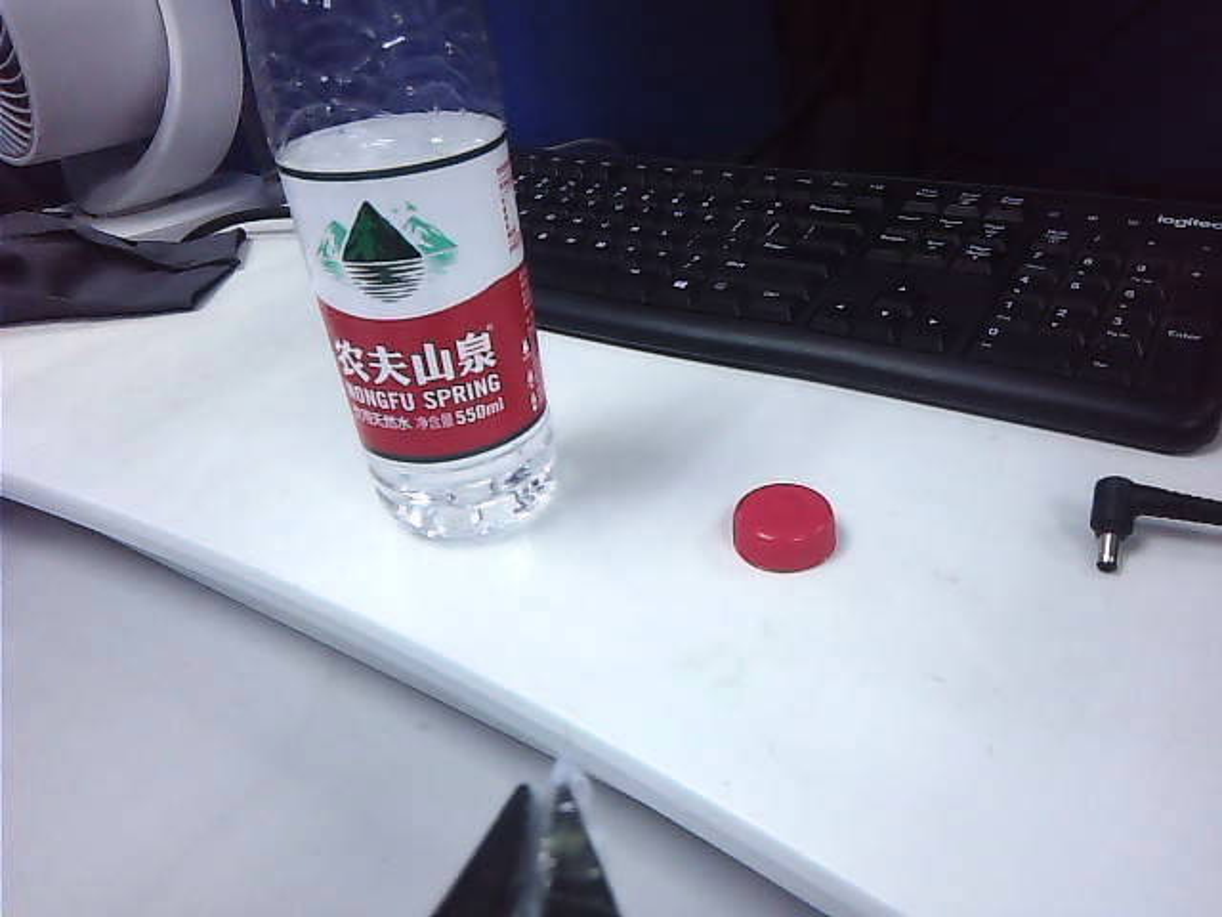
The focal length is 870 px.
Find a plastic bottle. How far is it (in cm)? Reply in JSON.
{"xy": [379, 94], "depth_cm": 21.4}
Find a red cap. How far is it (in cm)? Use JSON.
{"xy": [783, 520], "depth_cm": 26.8}
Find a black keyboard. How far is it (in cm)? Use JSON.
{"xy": [1051, 310], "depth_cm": 33.1}
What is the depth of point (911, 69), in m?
0.43
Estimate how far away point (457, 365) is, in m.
0.25
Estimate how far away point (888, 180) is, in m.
0.43
